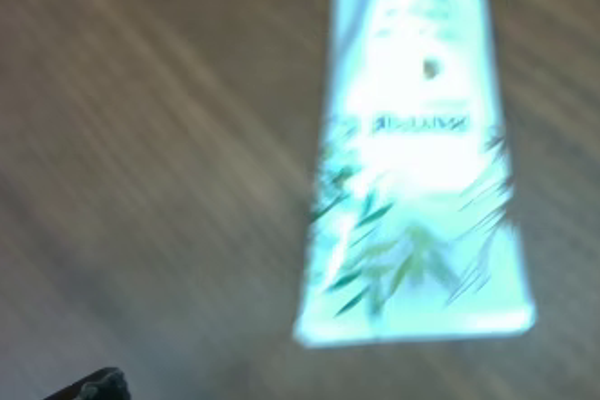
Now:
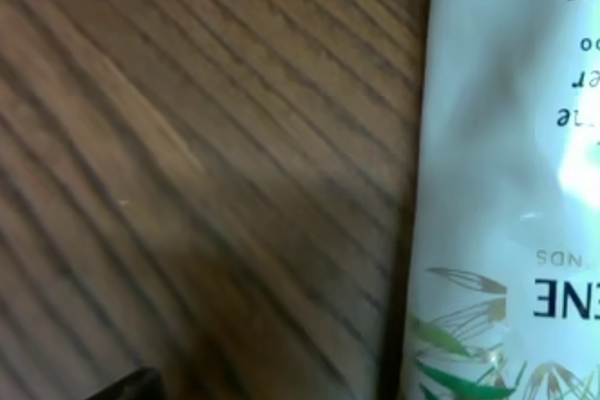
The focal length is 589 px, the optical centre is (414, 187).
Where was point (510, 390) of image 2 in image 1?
[358, 170]
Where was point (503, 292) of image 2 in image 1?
[356, 124]
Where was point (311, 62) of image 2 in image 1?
[274, 16]
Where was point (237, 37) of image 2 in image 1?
[231, 4]
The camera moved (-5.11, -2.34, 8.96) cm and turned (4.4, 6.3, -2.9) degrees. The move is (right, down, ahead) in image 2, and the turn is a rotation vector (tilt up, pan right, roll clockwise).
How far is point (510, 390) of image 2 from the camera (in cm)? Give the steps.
In image 1: (358, 170)
Lens distortion: small
With the camera's turn undone = (358, 170) rotated by (-4.4, -6.3, 2.9) degrees = (291, 211)
Disparity in x = 291 - 510 = -219 px
Pixels from centre = 291 - 414 = -123 px
Depth = (focal length · move right - pixels from centre · move ahead) / disparity = (589 · (-5.11) - (-123) · 8.96) / (-219) = (-3009.79 - (-1102.08)) / (-219) = -1907.71 / (-219) = 8.7 cm
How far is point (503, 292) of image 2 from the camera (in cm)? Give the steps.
In image 1: (356, 124)
Lens distortion: small
With the camera's turn undone = (356, 124) rotated by (-4.4, -6.3, 2.9) degrees = (292, 164)
Disparity in x = 292 - 503 = -211 px
Pixels from centre = 292 - 414 = -122 px
Depth = (focal length · move right - pixels from centre · move ahead) / disparity = (589 · (-5.11) - (-122) · 8.96) / (-211) = (-3009.79 - (-1093.12)) / (-211) = -1916.67 / (-211) = 9.1 cm
